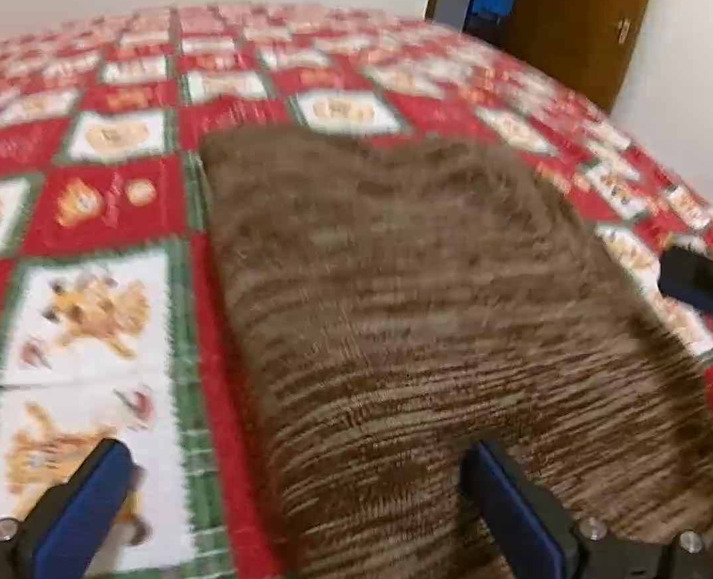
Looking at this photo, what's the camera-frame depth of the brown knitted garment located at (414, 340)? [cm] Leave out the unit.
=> 13.1
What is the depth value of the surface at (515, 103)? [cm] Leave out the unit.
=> 49.4
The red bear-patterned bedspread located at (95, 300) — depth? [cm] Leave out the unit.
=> 15.1
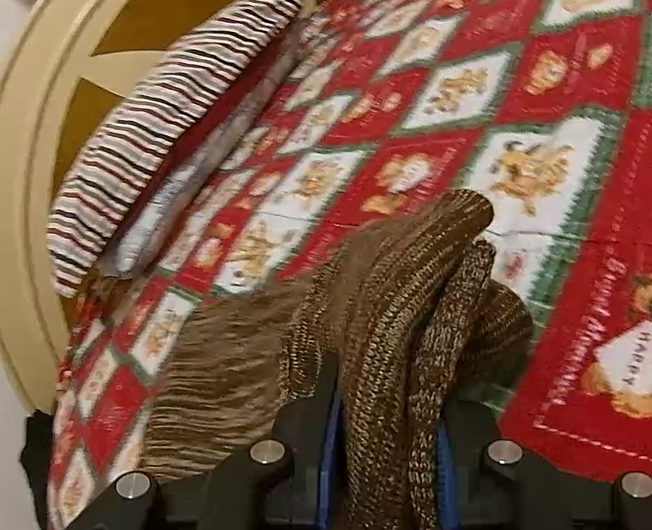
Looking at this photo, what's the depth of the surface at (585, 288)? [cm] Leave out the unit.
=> 14.0
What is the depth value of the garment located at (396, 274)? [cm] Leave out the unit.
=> 10.9
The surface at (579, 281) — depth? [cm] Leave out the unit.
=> 14.3
